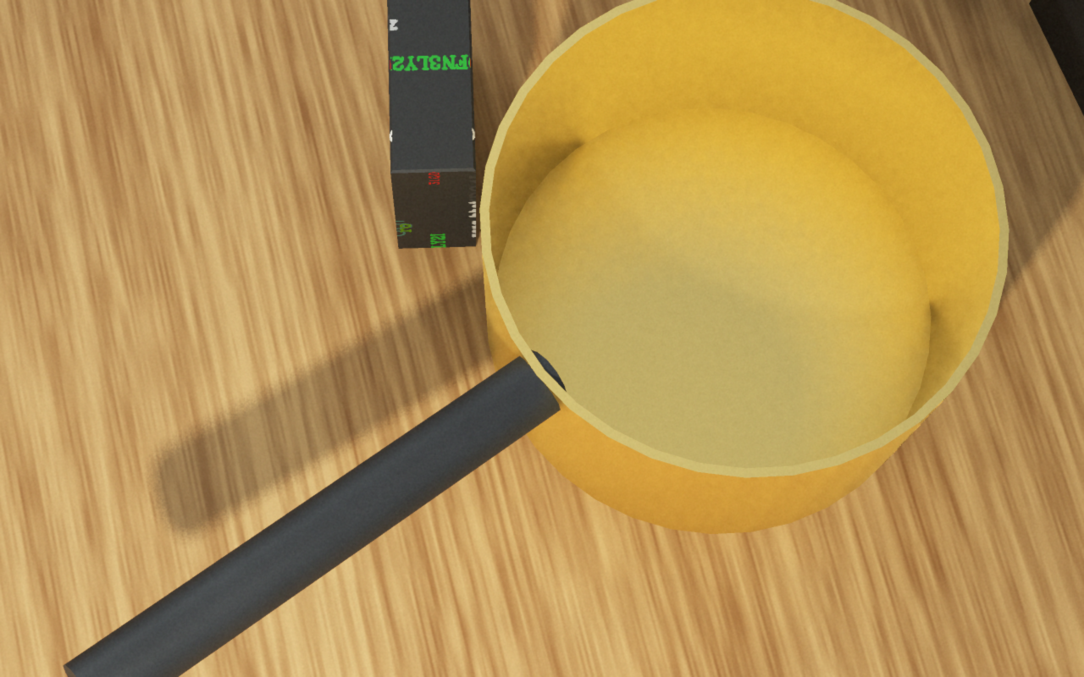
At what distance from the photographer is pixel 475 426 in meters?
0.62

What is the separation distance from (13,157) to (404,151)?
0.548ft

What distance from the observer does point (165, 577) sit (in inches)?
27.72

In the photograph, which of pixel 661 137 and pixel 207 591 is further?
pixel 661 137

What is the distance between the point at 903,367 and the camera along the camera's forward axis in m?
0.73

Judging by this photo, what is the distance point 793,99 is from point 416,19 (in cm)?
14.6

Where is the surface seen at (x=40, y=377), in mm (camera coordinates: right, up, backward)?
(-179, -14, -724)

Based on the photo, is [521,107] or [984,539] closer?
[521,107]

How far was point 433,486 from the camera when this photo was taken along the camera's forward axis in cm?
61.6

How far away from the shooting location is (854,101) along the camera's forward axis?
71.9 cm

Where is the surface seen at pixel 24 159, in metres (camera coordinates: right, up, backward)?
(-0.191, 0.066, -0.749)

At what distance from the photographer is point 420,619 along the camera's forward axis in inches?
27.66

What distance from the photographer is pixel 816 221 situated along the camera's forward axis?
0.75m

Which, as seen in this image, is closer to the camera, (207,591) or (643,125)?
(207,591)

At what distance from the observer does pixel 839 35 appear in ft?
2.25

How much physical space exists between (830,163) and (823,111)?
2.5 cm

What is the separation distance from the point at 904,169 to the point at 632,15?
121mm
